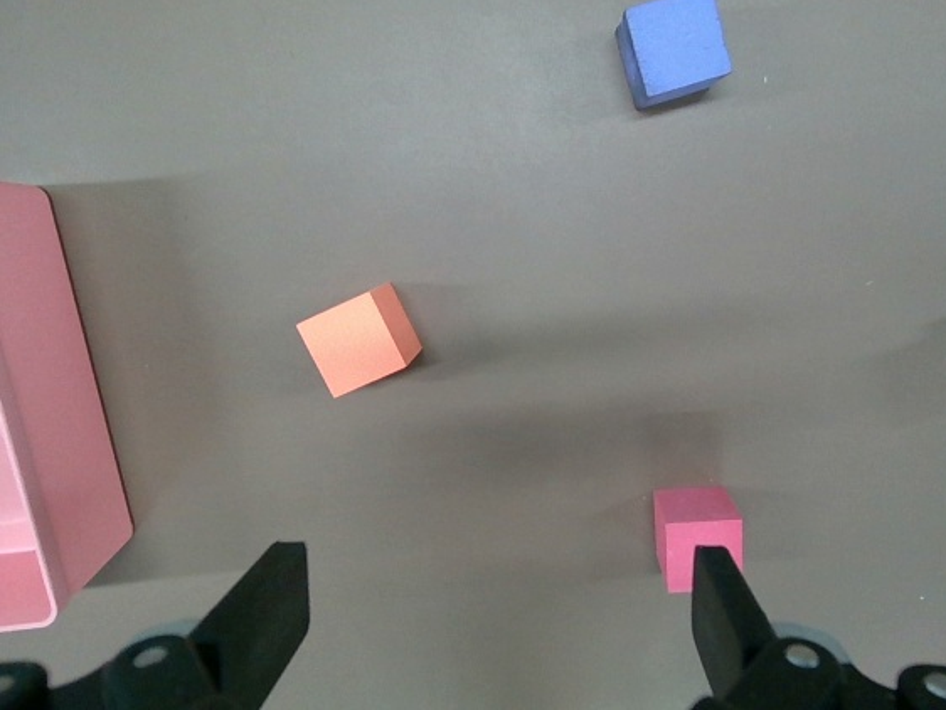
Teleop check — nudging the hand 500 mm forward, would it still be short of the blue block at (670,44)? Answer: no
What's the sideways correction so the jaws line up with the blue block at (670,44) (millimeters)? Answer: right by 93
From the camera's perspective on the wrist, up or down to point at the blue block at (670,44)? Answer: up
